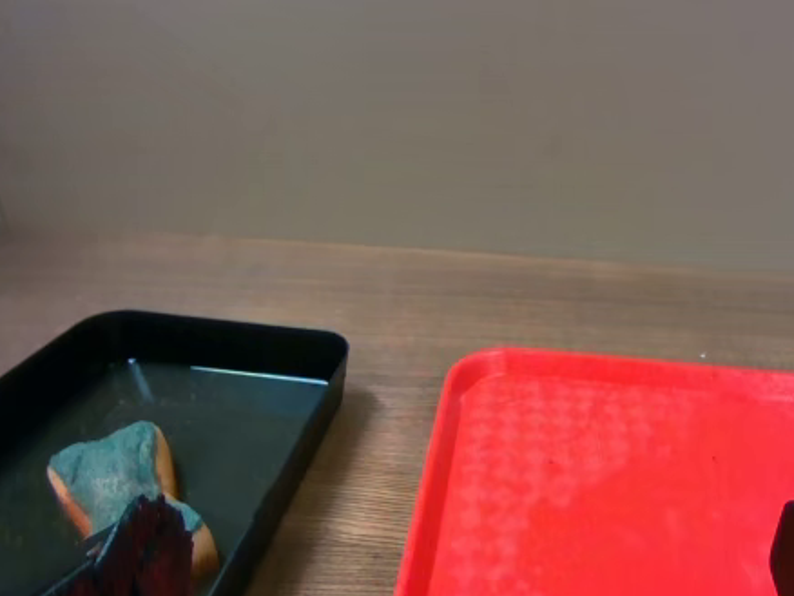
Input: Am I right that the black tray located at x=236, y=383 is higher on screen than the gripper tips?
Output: Yes
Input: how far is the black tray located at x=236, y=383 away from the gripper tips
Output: About 344 millimetres
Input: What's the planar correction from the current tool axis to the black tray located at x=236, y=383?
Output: Left: 166 millimetres and down: 136 millimetres
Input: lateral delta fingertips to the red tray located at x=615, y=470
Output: Right: 80 millimetres
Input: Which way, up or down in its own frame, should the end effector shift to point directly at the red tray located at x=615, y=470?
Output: Down
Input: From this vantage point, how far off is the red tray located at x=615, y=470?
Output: About 348 millimetres
